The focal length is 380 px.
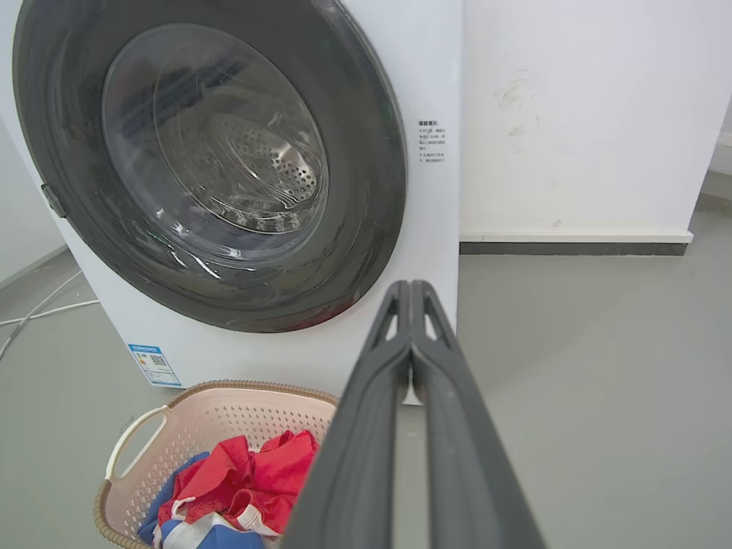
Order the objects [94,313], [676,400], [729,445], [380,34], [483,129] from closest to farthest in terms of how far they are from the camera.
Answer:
[380,34], [729,445], [676,400], [483,129], [94,313]

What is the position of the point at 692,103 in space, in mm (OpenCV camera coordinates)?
(786, -415, 811)

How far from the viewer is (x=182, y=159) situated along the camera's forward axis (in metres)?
0.56

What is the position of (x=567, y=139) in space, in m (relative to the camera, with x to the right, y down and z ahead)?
(0.515, -0.346, 0.914)

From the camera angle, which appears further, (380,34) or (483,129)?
(483,129)

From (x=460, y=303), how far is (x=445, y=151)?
1.993 feet

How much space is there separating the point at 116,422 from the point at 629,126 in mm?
1324

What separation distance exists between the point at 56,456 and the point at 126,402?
0.14m

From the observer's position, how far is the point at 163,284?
0.59m

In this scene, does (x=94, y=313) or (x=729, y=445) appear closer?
(x=729, y=445)

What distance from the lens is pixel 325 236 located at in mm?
492

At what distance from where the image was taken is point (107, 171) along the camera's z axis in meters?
0.54

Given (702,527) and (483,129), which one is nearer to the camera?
(702,527)

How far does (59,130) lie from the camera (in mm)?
494

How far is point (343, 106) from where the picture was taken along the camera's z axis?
384 millimetres

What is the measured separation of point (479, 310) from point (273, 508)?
2.073 feet

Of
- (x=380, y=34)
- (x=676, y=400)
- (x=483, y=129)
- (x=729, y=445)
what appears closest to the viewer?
(x=380, y=34)

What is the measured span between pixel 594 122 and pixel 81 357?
54.72 inches

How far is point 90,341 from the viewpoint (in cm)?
102.2

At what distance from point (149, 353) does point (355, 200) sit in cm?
55.2

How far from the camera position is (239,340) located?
672 millimetres

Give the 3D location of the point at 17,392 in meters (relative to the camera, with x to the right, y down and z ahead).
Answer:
(-0.783, 0.266, 0.897)

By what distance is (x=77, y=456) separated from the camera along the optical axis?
0.73 meters
